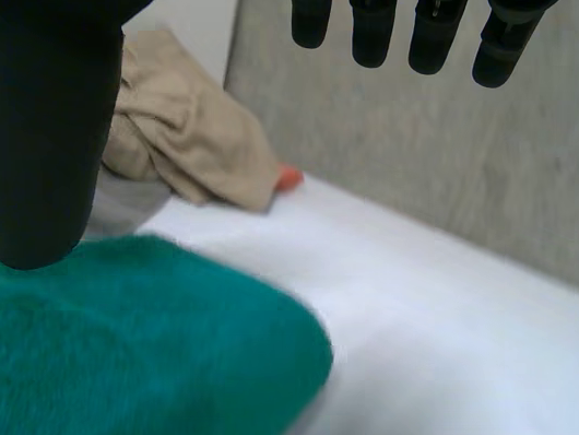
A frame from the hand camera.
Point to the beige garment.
(180, 131)

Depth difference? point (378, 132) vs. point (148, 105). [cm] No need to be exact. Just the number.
22

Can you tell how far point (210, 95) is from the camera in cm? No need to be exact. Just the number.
59

